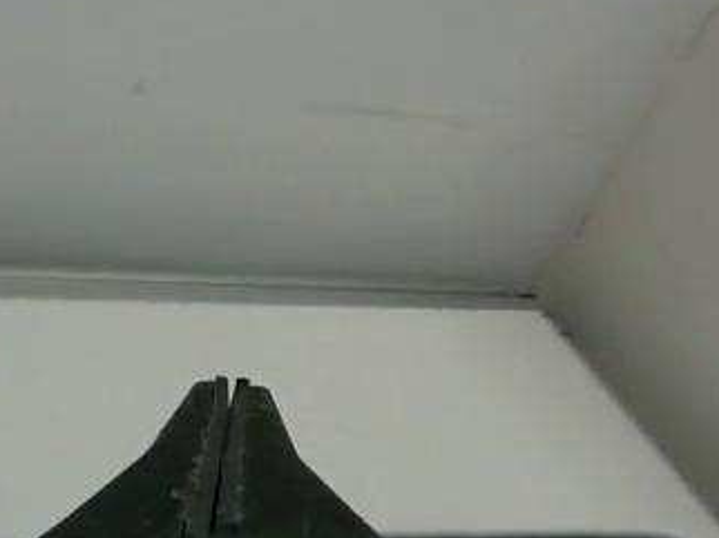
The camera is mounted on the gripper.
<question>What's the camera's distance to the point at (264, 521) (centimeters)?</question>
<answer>8.6cm.</answer>
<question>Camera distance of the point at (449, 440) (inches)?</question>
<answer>26.4in.</answer>
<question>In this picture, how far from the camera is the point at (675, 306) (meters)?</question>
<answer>0.852m.</answer>
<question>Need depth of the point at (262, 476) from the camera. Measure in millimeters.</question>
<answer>100mm.</answer>
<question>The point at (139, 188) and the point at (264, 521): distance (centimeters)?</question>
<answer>62.1cm.</answer>
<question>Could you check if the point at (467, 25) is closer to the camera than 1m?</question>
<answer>Yes.</answer>
